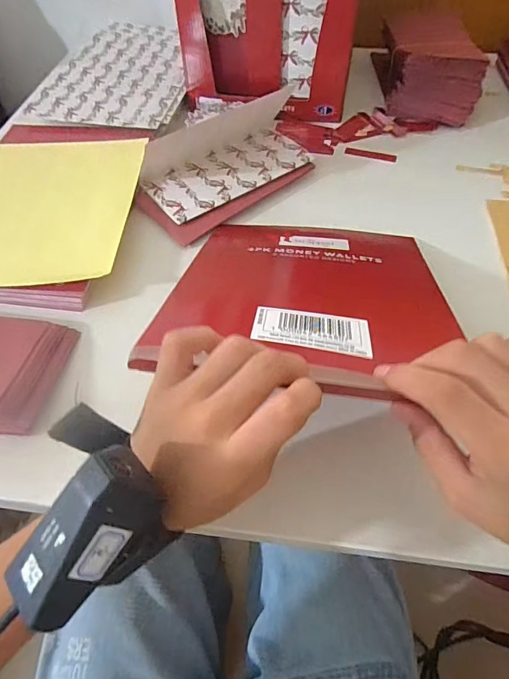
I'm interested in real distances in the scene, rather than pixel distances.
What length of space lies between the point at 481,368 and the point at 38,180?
0.448 meters

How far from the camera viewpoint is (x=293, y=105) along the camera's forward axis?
54.6 centimetres

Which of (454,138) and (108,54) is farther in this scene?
(108,54)

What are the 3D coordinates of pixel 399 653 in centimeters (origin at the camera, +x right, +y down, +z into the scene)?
(11.6, 25.2, 34.7)

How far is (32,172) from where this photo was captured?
45.0cm

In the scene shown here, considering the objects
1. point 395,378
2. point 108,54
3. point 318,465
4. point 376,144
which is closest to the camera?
point 395,378

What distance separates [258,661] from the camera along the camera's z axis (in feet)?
1.088

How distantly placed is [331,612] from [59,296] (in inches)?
13.43

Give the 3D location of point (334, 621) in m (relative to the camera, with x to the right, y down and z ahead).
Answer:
(0.062, 0.220, 0.337)

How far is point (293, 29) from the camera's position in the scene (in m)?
0.487

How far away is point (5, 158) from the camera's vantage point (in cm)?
46.0

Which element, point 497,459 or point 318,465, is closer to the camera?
point 497,459

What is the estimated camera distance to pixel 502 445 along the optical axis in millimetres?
176

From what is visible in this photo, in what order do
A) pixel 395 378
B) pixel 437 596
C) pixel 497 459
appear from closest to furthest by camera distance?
1. pixel 497 459
2. pixel 395 378
3. pixel 437 596

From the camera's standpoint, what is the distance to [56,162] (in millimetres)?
456

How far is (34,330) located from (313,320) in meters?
0.232

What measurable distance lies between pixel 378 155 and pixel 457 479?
1.381ft

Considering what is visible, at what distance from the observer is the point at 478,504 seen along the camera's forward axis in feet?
0.634

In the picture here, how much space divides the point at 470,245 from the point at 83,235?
1.209 feet

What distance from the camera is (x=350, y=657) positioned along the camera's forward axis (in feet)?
1.067

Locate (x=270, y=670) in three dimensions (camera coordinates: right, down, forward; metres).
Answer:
(0.012, 0.248, 0.324)

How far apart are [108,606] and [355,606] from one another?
0.193m
